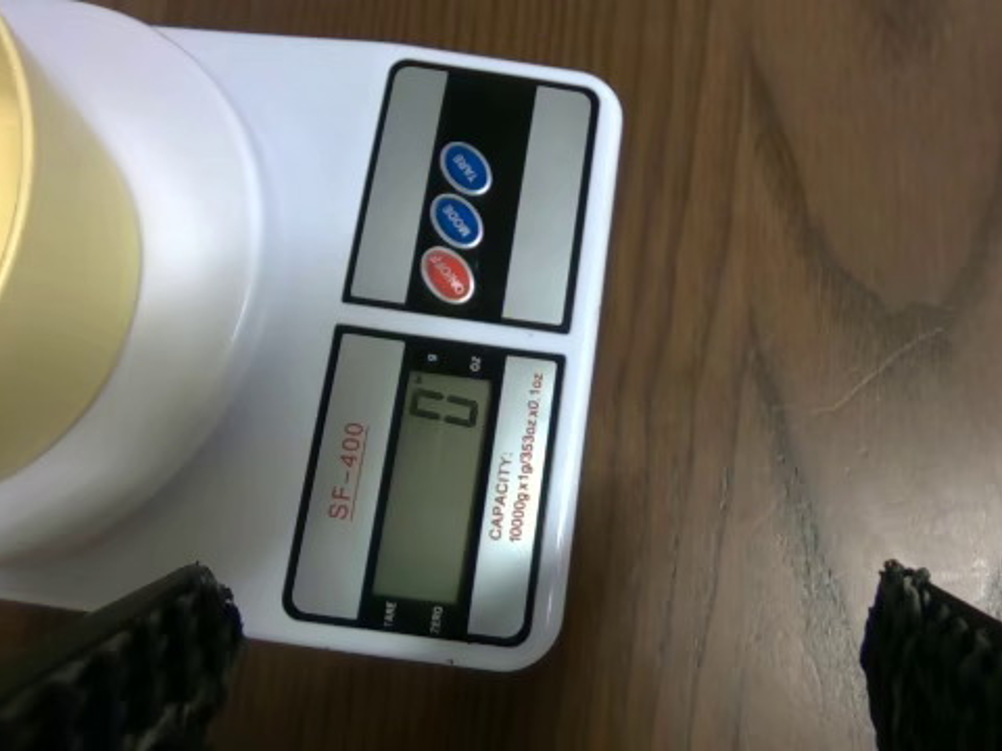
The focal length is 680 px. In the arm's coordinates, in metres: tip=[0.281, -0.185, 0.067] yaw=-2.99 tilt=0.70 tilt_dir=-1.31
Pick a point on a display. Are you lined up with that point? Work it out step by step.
Display: pixel (441, 426)
Where the gripper would land if it went straight down: (579, 584)
Gap right in the picture ≈ -0.032 m
Gap up in the picture ≈ 0.037 m
Picture right, in the arm's axes = (cos(yaw), sin(yaw)) = (cos(-2.99), sin(-2.99)) = (-0.989, -0.151)
Picture up, in the arm's axes = (-sin(yaw), cos(yaw)) = (0.151, -0.989)
Move = gap right * picture right + gap up * picture up = -0.032 * (-0.989, -0.151) + 0.037 * (0.151, -0.989) = (0.037, -0.032) m
Goal = tip + move = (0.281, -0.185) + (0.037, -0.032) = (0.318, -0.217) m
Distance to move = sqrt(0.037^2 + (-0.032)^2) = 0.049 m
Lined up (within 0.02 m)? 0.049 >= 0.02, so no
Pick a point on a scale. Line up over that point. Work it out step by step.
Scale: pixel (372, 180)
Where the gripper would land if it went straight down: (579, 584)
Gap right in the picture ≈ -0.051 m
Gap up in the picture ≈ 0.100 m
Picture right, in the arm's axes = (cos(yaw), sin(yaw)) = (cos(-2.99), sin(-2.99)) = (-0.989, -0.151)
Picture up, in the arm's axes = (-sin(yaw), cos(yaw)) = (0.151, -0.989)
Move = gap right * picture right + gap up * picture up = -0.051 * (-0.989, -0.151) + 0.100 * (0.151, -0.989) = (0.066, -0.091) m
Goal = tip + move = (0.281, -0.185) + (0.066, -0.091) = (0.347, -0.276) m
Distance to move = sqrt(0.066^2 + (-0.091)^2) = 0.112 m
Lined up before the move (within 0.02 m)? 0.112 >= 0.02, so no
